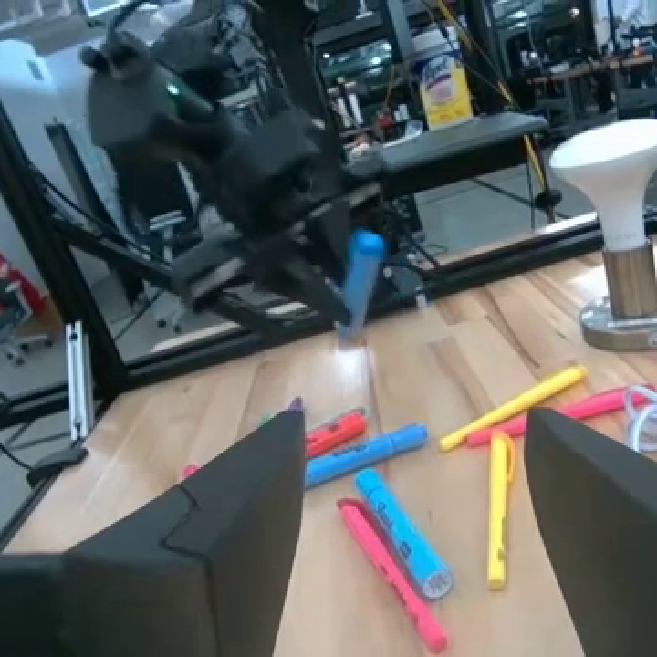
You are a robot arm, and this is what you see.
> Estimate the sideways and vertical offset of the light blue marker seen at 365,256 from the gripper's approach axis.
0.9 centimeters left / 3.4 centimeters down
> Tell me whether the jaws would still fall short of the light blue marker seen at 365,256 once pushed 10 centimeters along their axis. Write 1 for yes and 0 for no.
1
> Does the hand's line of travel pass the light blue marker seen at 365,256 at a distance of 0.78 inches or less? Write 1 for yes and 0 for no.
0
